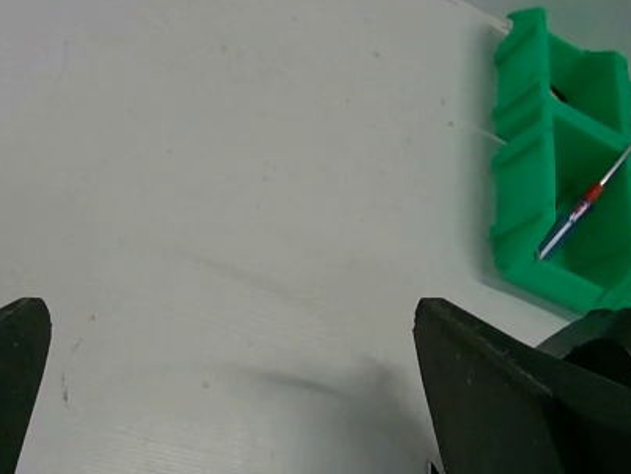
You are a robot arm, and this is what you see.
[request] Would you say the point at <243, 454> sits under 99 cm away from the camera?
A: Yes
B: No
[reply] A
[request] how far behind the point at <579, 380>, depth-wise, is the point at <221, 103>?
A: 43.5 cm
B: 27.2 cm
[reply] A
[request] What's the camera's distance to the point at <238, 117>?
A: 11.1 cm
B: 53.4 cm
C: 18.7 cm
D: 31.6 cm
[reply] B
